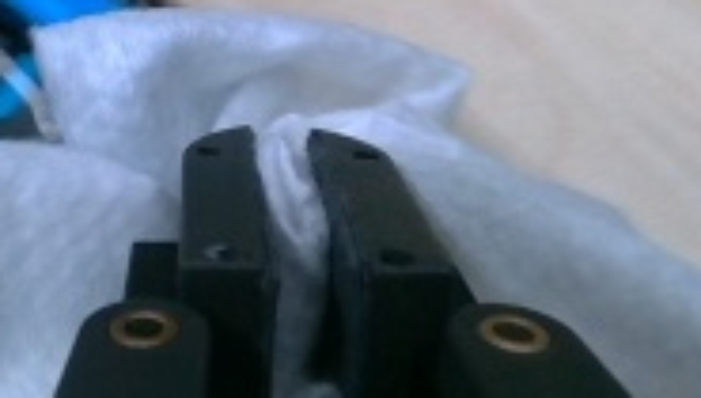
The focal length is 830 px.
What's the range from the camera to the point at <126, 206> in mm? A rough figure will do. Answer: 89 mm.
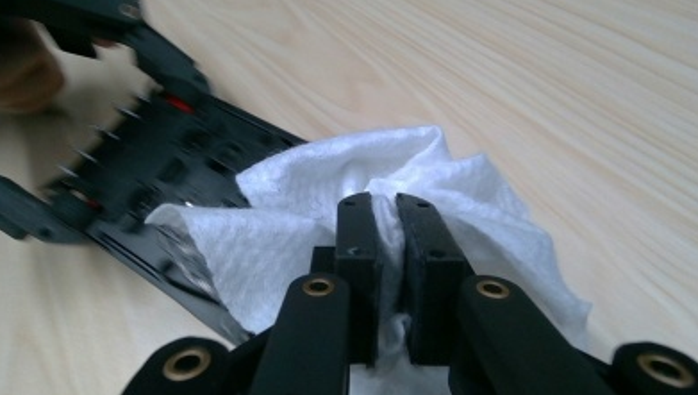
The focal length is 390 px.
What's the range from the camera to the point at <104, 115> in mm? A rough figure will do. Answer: 221 mm.
